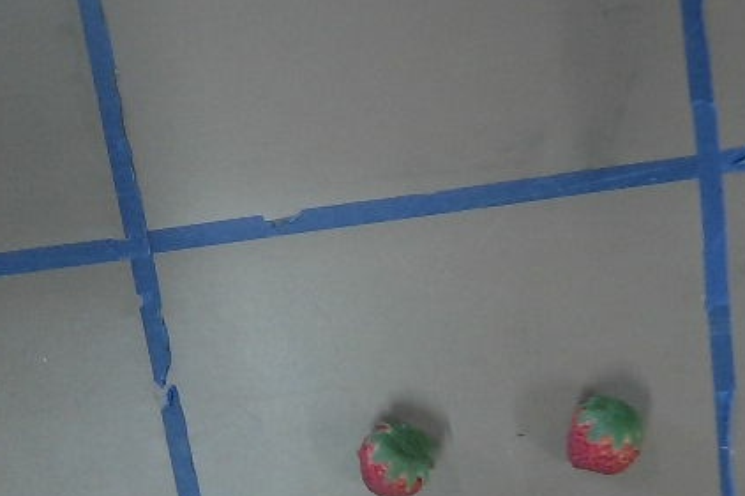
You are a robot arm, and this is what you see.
Could a parallel gripper set to 0.6 in close around the strawberry located at x=604, y=435? (Y/N) N
